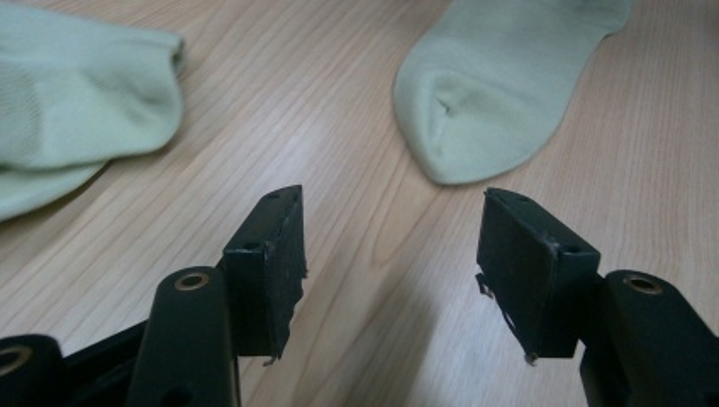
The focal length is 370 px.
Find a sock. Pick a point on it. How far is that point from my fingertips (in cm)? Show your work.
Where the fingertips would meet: pixel (391, 228), depth ≈ 11.4 cm
Sock: pixel (487, 75), depth ≈ 17.4 cm
Forward = object depth - fingertip depth = 17.4 - 11.4 = 6.0 cm
Right of the fingertips ≈ 5.1 cm
Down from the fingertips ≈ -6.8 cm
Distance = sqrt(forward^2 + right^2 + down^2) = sqrt(6.0^2 + 5.1^2 + (-6.8)^2) = 10.4 cm
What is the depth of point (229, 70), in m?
0.162
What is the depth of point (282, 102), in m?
0.157
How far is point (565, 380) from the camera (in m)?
0.116
